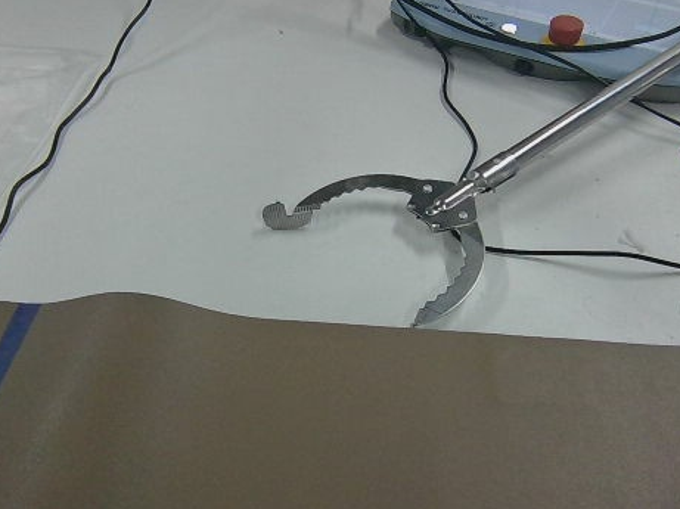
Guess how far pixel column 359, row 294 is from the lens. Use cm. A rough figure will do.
Close to 45 cm.

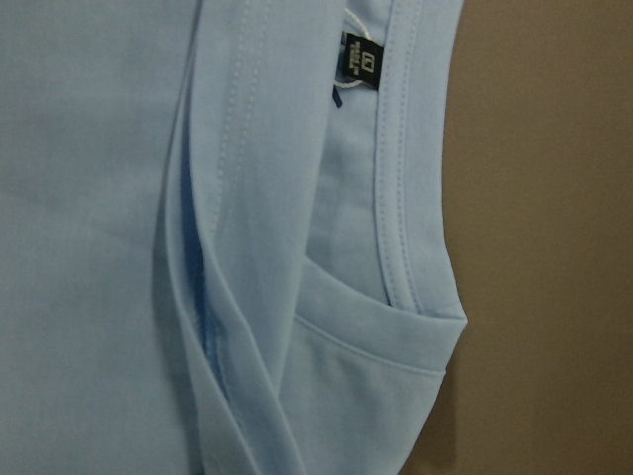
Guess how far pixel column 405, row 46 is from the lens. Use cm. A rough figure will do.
Close to 16 cm.

